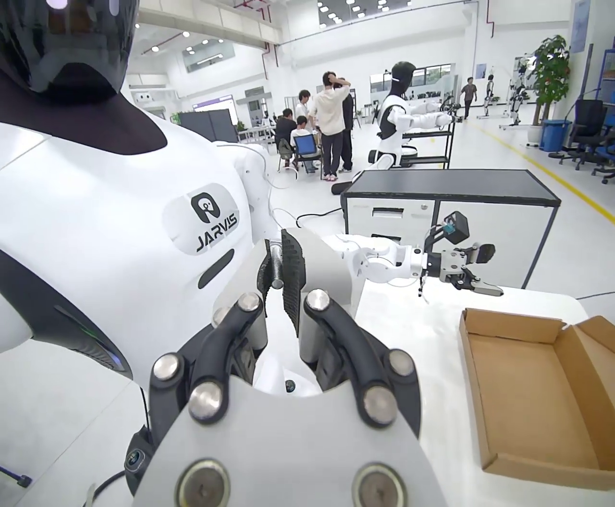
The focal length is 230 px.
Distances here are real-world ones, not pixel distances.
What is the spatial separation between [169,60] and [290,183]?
4671 mm

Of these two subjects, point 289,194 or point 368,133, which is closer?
point 289,194

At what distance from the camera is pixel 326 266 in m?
0.100

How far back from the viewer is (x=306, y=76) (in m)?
6.013

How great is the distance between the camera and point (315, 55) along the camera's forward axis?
570.9 centimetres

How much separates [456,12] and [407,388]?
735.5cm

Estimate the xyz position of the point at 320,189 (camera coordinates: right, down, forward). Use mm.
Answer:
(342, -795, 3238)

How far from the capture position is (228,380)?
6.3 cm

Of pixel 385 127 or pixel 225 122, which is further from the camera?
pixel 225 122

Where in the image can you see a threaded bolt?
[275, 267]

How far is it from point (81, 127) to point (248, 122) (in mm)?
6355

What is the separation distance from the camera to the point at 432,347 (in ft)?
1.764

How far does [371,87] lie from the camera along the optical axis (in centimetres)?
559.9

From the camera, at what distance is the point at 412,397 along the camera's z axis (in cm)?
6.2

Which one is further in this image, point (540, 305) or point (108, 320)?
point (540, 305)

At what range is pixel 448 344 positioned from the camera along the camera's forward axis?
1.762 ft

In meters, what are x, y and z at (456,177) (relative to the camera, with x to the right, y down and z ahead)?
(0.641, -0.276, 0.880)

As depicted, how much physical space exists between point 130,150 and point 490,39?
6.972 metres
